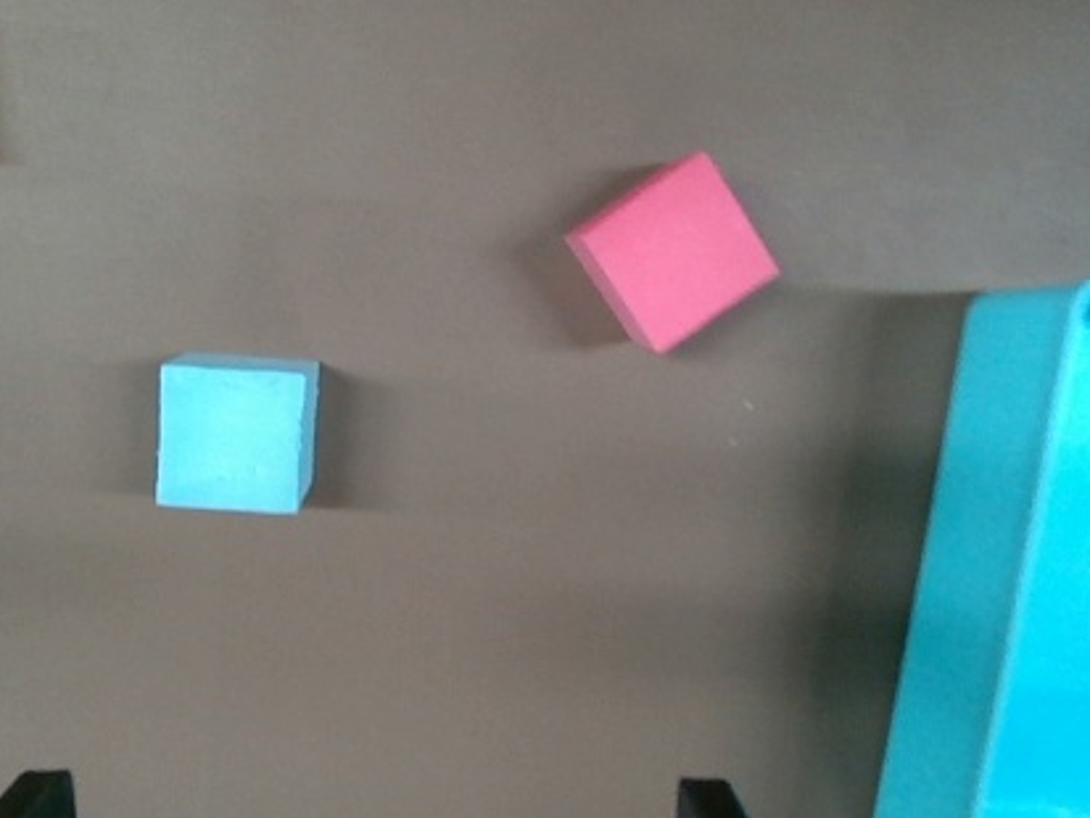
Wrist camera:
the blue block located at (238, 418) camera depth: 43 centimetres.
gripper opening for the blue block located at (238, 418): 6 centimetres.
